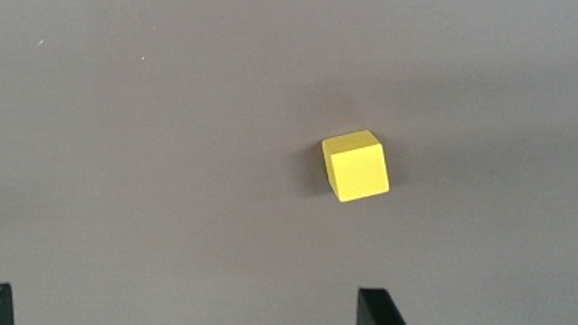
From fingertips to the yellow block, what's the distance? -> 40.6 centimetres
